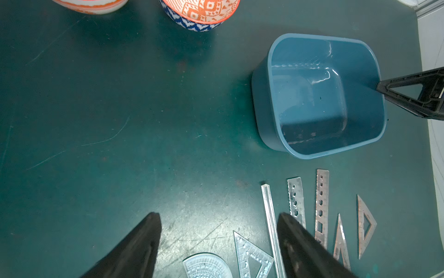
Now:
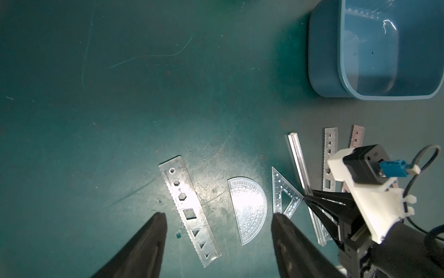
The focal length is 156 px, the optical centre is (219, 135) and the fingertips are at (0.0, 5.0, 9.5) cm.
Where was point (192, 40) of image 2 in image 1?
[130, 121]
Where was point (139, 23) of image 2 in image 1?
[68, 116]
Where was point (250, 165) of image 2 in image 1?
[208, 236]
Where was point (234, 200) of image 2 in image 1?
out of view
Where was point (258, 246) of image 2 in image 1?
out of view
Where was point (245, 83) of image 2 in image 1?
[192, 152]
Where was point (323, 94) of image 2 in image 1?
[275, 148]
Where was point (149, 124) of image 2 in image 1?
[82, 219]
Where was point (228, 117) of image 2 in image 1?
[177, 191]
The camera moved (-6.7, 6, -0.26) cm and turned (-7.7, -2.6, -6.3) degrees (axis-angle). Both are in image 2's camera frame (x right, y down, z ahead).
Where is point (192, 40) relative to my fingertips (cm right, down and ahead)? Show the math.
Same point in image 1: (130, 121)
Lens distortion: small
Corrected for the turn = (130, 121) rotated by (7.7, 2.6, 6.3) degrees = (140, 91)
Disparity in x = 140 - 192 = -52 px
Pixels from centre = 140 - 219 = -79 px
Depth = (focal length × move right - pixels from centre × move ahead) / disparity = (156 × (-6.7) - (-79) × (-0.26)) / (-52) = (-1045.2 - 20.54) / (-52) = -1065.74 / (-52) = 20.5 cm
Right of the camera ≈ -3.6 cm
Down from the camera ≈ -11.7 cm
From the fingertips = (right, down, depth) - fingertips = (-3.6, -11.7, 20.5) - (0.0, 5.0, 9.5) = (-3.6, -16.7, 11.0) cm
If I closed now, would that point be between the fingertips? no
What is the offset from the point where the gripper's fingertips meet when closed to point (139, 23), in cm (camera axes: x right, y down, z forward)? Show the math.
Same point in image 1: (68, 116)
Lens distortion: small
Corrected for the turn = (68, 116) rotated by (7.7, 2.6, 6.3) degrees = (81, 79)
Disparity in x = 81 - 139 = -58 px
Pixels from centre = 81 - 219 = -138 px
Depth = (focal length × move right - pixels from centre × move ahead) / disparity = (156 × (-6.7) - (-138) × (-0.26)) / (-58) = (-1045.2 - 35.88) / (-58) = -1081.08 / (-58) = 18.6 cm
Right of the camera ≈ -9.6 cm
Down from the camera ≈ -12.5 cm
From the fingertips = (right, down, depth) - fingertips = (-9.6, -12.5, 18.6) - (0.0, 5.0, 9.5) = (-9.6, -17.5, 9.1) cm
If I closed now, would that point be between the fingertips? no
